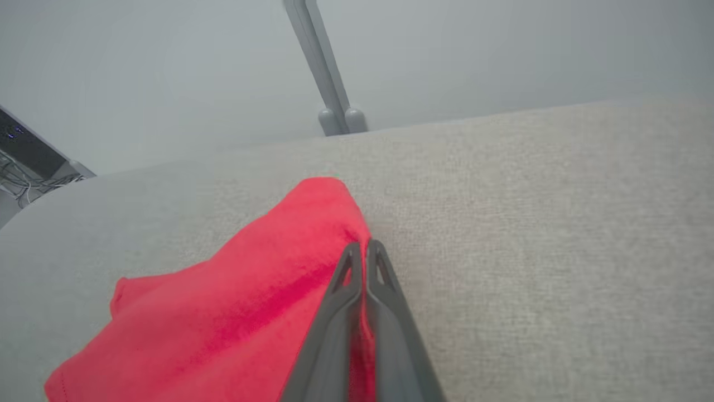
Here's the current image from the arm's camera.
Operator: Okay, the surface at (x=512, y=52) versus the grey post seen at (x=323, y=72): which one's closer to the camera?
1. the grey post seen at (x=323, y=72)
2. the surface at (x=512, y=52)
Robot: 2.
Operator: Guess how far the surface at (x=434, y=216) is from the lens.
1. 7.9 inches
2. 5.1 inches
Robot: 1.
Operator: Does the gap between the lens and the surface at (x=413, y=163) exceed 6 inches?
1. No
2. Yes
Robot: 2.
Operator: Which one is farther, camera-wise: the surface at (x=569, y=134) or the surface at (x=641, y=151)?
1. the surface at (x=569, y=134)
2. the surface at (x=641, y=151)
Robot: 1.
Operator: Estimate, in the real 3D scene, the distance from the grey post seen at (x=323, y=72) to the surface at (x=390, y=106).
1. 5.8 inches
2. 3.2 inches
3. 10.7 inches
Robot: 1.
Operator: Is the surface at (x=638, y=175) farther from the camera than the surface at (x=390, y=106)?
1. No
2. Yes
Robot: 1.
